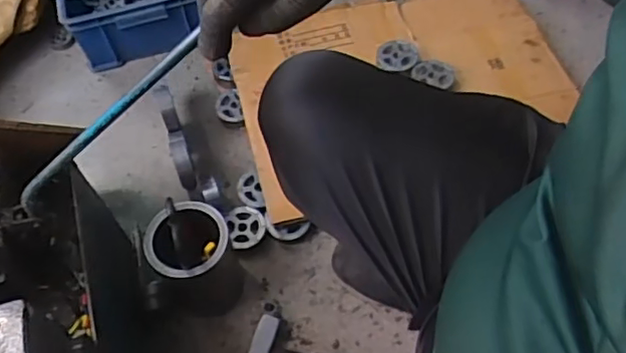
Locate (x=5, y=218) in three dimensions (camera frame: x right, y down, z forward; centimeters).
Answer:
(-34.6, 4.7, 65.5)

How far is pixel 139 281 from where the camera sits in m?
1.012

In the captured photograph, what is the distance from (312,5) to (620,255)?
24.5 centimetres

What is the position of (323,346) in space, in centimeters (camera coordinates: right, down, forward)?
(1.7, 26.9, 92.2)

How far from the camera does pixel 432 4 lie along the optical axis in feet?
4.192

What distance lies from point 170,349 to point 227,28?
2.101ft

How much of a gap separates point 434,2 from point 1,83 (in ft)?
3.082

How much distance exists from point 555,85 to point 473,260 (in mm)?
786

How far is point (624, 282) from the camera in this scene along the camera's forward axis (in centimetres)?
29.4

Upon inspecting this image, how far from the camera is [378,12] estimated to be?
4.064ft

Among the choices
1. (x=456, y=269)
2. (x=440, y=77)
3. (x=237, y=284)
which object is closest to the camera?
(x=456, y=269)

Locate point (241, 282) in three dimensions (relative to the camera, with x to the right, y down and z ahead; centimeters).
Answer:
(-12.0, 17.7, 97.6)

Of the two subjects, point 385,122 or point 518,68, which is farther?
point 518,68

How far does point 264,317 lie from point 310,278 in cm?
11.3

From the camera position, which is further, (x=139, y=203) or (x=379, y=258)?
(x=139, y=203)

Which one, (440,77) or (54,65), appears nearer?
(440,77)

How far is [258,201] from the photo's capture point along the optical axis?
1034 mm

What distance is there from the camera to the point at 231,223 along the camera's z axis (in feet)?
3.346

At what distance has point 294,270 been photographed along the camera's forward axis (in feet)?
3.246

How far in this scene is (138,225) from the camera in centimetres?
104.8

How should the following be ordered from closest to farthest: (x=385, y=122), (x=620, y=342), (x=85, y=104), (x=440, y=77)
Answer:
(x=620, y=342)
(x=385, y=122)
(x=440, y=77)
(x=85, y=104)

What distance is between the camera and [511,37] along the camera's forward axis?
1204mm

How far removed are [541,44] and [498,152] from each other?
0.698 meters
